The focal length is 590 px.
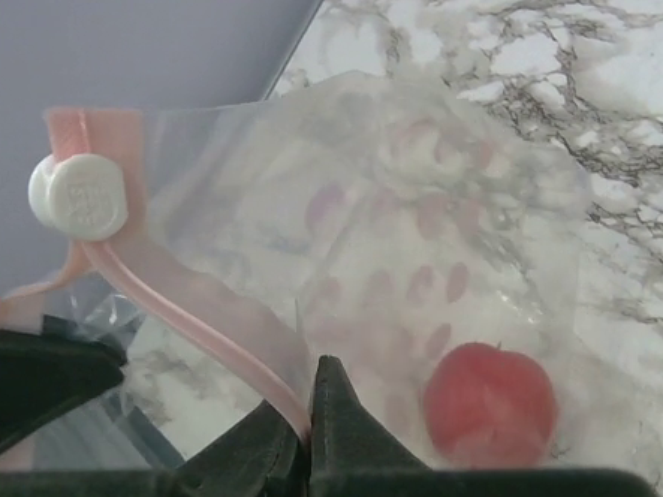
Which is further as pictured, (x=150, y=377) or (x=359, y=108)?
(x=150, y=377)

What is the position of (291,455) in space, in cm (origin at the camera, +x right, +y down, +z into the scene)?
(-0.6, 3.1, 8.5)

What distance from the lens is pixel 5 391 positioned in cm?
17.0

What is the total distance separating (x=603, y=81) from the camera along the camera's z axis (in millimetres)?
440

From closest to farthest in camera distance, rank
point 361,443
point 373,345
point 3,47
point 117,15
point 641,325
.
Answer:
point 361,443
point 641,325
point 373,345
point 3,47
point 117,15

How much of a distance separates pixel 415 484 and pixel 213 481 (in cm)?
4.7

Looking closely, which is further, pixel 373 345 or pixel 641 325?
pixel 373 345

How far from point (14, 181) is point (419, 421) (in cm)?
43.4

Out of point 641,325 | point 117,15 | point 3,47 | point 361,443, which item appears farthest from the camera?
point 117,15

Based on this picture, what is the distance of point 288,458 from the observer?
0.083 metres

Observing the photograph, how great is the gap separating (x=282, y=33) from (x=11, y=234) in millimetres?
370

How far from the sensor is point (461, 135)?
49.5cm

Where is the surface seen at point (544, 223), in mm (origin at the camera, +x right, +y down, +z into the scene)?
(155, -18, 428)

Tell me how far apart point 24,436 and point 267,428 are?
0.394ft

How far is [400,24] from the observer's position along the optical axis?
58.0 centimetres

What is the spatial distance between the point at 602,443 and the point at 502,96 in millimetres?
280

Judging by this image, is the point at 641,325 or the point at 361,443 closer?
the point at 361,443

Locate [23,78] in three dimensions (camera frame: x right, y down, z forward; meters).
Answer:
(-0.277, -0.152, 0.540)

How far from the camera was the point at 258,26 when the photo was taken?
0.682 metres

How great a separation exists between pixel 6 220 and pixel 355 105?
35.1 centimetres

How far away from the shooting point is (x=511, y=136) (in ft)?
1.536

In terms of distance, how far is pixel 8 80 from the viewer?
0.532 m

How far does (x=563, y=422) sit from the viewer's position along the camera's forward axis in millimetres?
370
